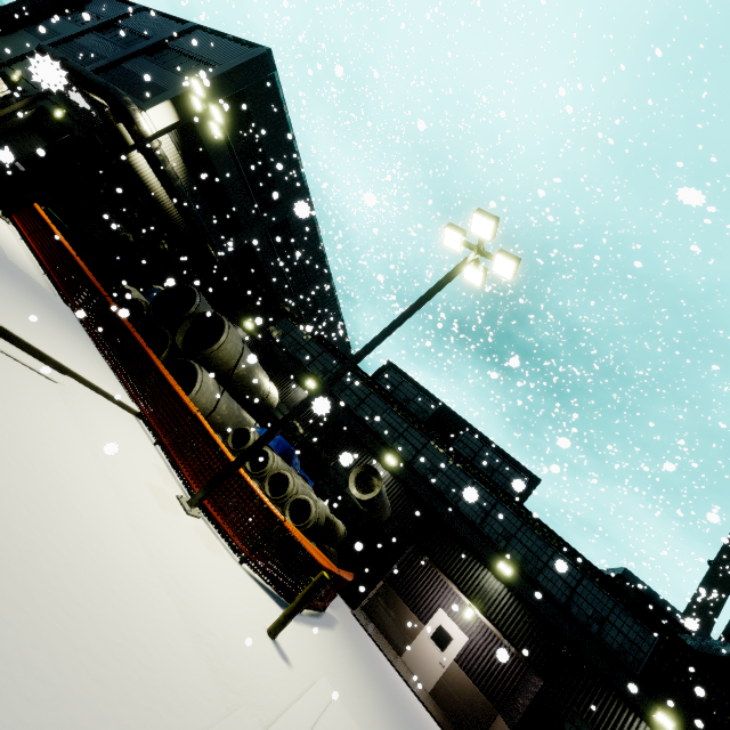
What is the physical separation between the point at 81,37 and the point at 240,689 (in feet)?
124

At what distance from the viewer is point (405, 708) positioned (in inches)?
401

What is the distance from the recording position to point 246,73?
63.2ft

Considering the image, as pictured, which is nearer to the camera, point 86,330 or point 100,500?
point 100,500

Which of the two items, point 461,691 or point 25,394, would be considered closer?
point 25,394

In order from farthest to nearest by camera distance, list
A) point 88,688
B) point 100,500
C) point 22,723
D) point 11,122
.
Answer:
point 11,122, point 100,500, point 88,688, point 22,723

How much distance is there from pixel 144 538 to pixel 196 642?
1704 millimetres

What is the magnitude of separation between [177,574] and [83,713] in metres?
2.65

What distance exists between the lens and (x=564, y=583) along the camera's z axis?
552 inches

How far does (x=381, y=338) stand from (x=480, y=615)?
39.4 ft

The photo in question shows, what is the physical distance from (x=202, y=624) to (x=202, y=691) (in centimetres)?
95

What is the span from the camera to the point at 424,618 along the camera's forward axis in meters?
15.5

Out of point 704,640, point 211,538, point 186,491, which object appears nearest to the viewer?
point 211,538

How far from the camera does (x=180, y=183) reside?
1906 cm

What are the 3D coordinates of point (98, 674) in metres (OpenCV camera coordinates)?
(-2.33, 2.71, 3.19)

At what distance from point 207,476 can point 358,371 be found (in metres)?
12.0

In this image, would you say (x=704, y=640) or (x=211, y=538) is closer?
(x=211, y=538)

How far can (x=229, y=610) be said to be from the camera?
5.85 meters

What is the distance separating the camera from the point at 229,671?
4703 millimetres

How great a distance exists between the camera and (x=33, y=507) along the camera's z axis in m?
4.07

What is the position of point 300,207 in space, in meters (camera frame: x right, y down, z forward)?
(-0.57, -1.39, 3.22)

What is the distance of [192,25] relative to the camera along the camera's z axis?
22.9m

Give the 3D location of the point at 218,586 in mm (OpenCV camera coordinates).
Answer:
(-2467, 3735, 6145)
